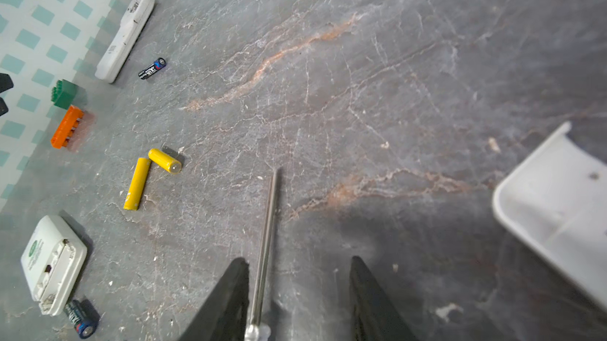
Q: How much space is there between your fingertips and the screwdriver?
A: It measures 0.046m.
